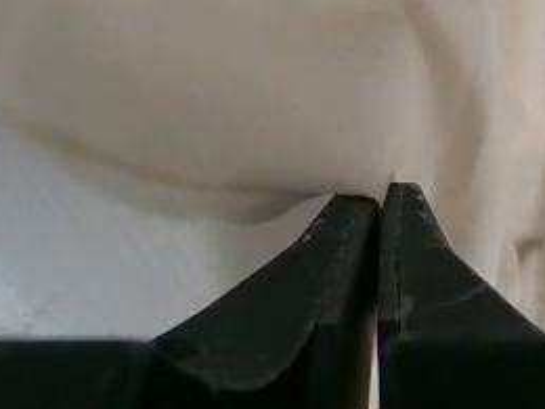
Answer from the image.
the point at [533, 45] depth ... 0.25m
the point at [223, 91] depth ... 0.21m
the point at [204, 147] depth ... 0.21m
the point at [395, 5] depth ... 0.21m
